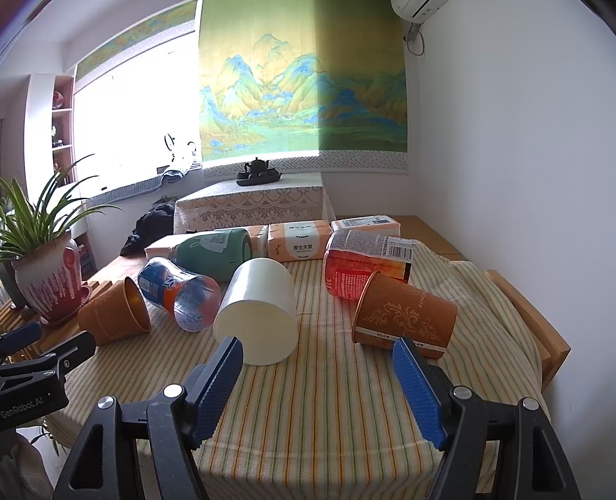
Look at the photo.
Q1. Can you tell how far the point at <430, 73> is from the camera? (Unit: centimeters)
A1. 119.9cm

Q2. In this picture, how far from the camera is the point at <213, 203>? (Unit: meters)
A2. 1.110m

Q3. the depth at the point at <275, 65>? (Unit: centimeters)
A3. 141.4cm

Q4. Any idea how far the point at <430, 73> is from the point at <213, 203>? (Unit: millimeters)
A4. 1528mm

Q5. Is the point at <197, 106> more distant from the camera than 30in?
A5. Yes

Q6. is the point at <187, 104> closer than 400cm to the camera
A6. Yes

